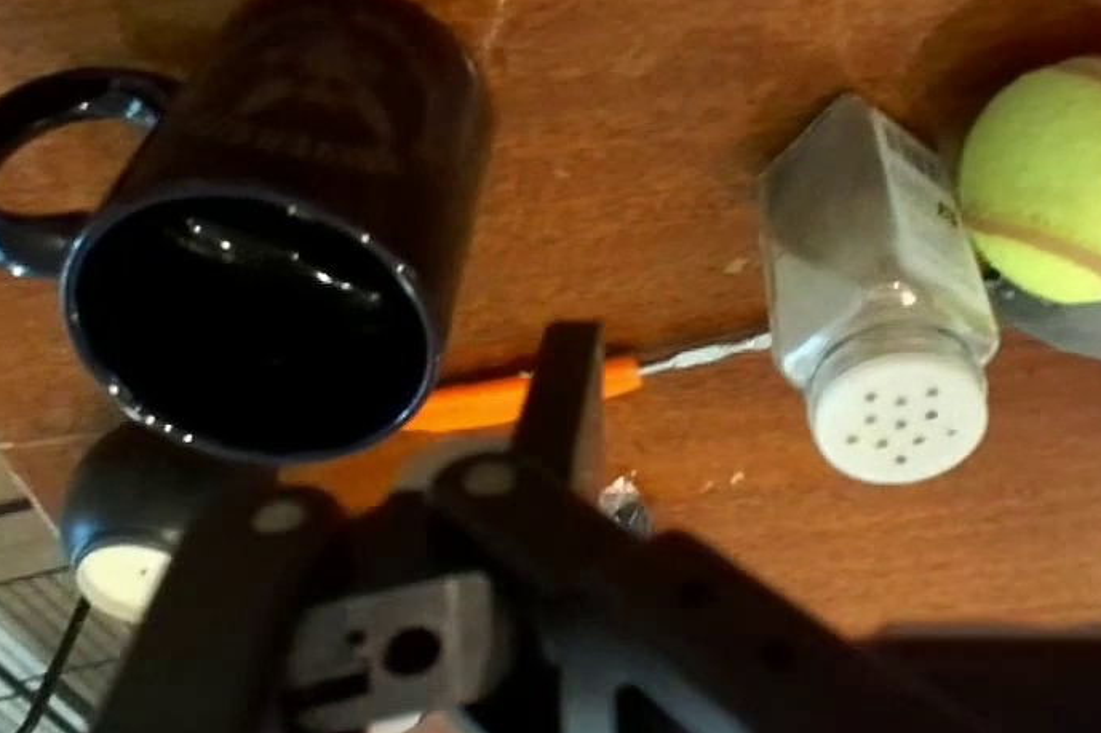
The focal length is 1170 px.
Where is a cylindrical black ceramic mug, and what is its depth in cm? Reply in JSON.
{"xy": [259, 267], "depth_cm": 29.5}
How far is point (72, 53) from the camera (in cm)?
32.2
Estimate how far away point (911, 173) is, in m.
0.315
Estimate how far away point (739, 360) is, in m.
0.396
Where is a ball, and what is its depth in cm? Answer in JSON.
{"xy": [1084, 184], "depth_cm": 28.5}
